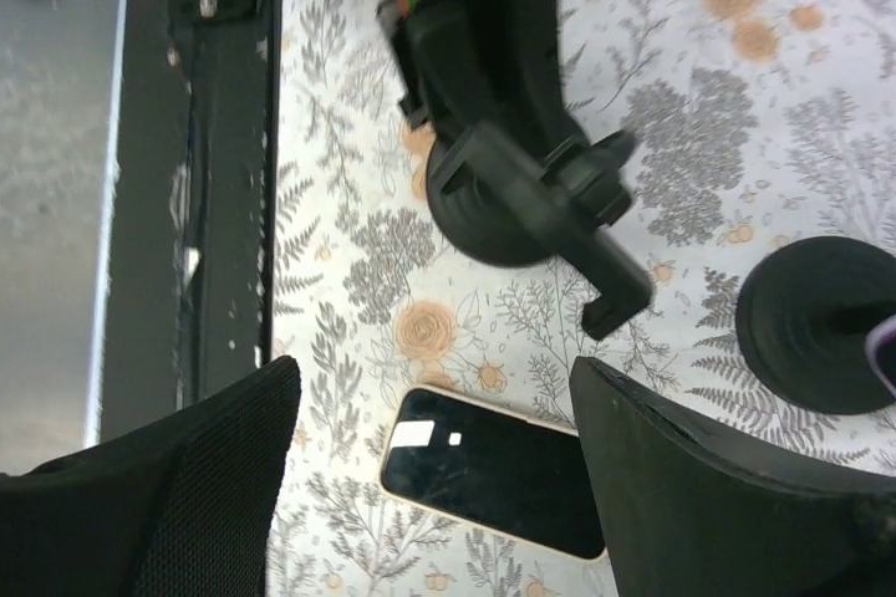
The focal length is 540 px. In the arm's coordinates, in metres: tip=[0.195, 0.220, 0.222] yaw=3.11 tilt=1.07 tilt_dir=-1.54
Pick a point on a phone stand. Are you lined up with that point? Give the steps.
Phone stand: pixel (824, 289)
Where the gripper would land if lowered straight down: (474, 392)
Gap right in the picture: about 0.216 m
Gap up in the picture: about 0.061 m
Picture right, in the arm's axes = (cos(yaw), sin(yaw)) = (cos(3.11), sin(3.11)) = (-1.000, 0.032)
Picture up, in the arm's axes = (-sin(yaw), cos(yaw)) = (-0.032, -1.000)
Move = gap right * picture right + gap up * picture up = 0.216 * (-1.000, 0.032) + 0.061 * (-0.032, -1.000) = (-0.218, -0.054) m
Target = tip + move = (0.195, 0.220) + (-0.218, -0.054) = (-0.023, 0.166) m
Length of the move = sqrt((-0.218)^2 + (-0.054)^2) = 0.225 m
Lined up (within 0.02 m)? 0.225 >= 0.02, so no
